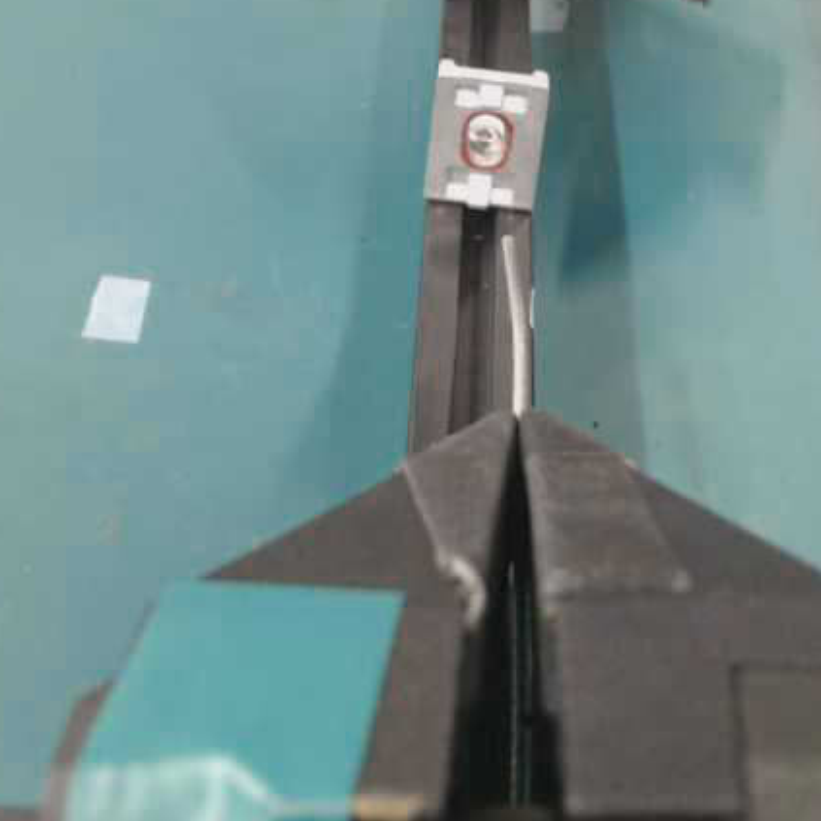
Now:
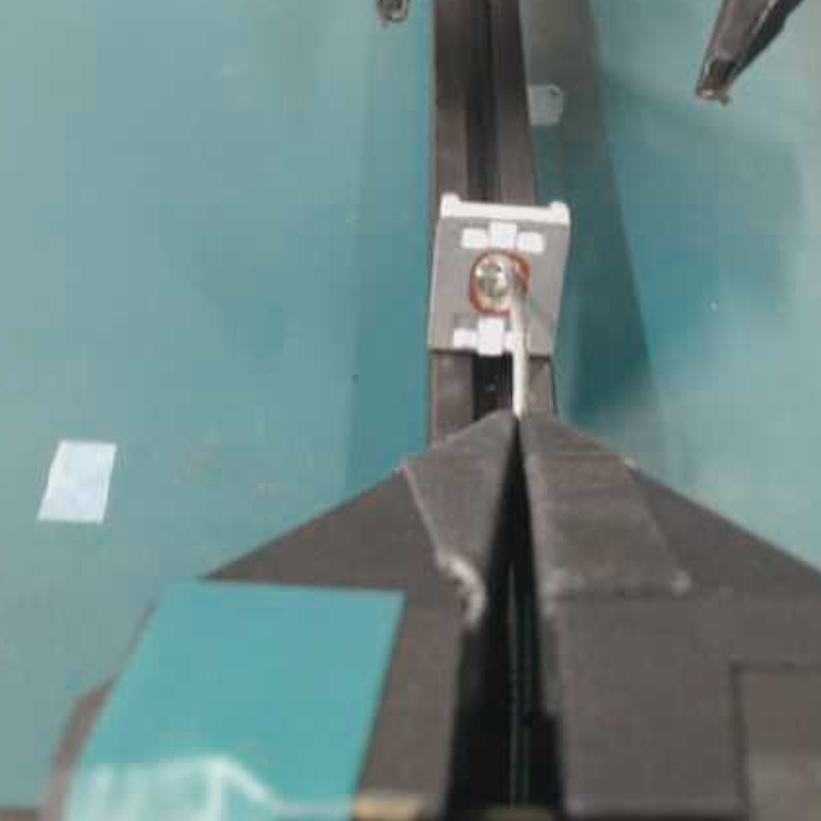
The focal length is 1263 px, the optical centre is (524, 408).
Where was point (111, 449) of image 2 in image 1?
[145, 285]
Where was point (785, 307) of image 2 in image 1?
[757, 199]
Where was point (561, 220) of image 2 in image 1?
[543, 85]
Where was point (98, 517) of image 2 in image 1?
[133, 339]
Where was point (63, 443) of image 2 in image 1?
[103, 278]
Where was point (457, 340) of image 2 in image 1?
[449, 192]
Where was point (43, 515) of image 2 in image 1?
[86, 334]
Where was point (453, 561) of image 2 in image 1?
on the gripper
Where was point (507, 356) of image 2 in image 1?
[494, 209]
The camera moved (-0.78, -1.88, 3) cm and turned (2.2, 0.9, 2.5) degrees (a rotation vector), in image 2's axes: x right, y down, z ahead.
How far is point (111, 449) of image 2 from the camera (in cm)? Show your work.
Match in image 1: (145, 285)
Lens distortion: small
With the camera's turn undone = (145, 285) rotated by (-2.2, -0.9, -2.5) degrees = (120, 350)
Shift in y = 350 − 449 = -99 px
Pixels from centre = 350 − 408 = -58 px
Depth = (focal length × move down − pixels from centre × move ahead) / shift = (1263 × (-1.88) − (-58) × 3) / (-99) = (-2374.44 − (-174)) / (-99) = -2200.44 / (-99) = 22.2 cm
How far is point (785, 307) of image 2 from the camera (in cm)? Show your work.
Match in image 1: (757, 199)
Lens distortion: small
With the camera's turn undone = (757, 199) rotated by (-2.2, -0.9, -2.5) degrees = (727, 240)
Shift in y = 240 − 307 = -67 px
Pixels from centre = 240 − 408 = -168 px
Depth = (focal length × move down − pixels from centre × move ahead) / shift = (1263 × (-1.88) − (-168) × 3) / (-67) = (-2374.44 − (-504)) / (-67) = -1870.44 / (-67) = 27.9 cm
